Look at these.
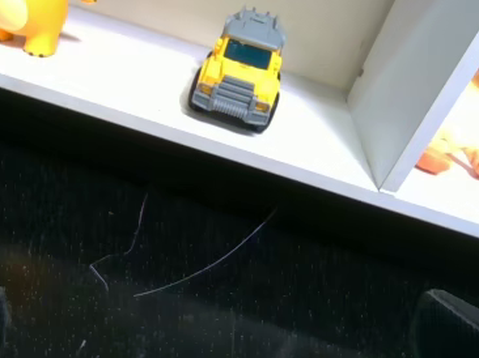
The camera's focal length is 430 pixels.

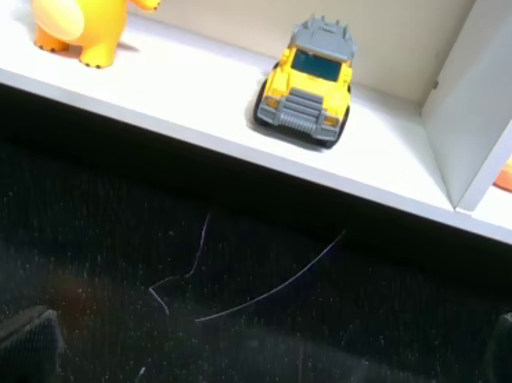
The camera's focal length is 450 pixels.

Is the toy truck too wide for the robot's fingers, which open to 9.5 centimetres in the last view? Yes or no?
No
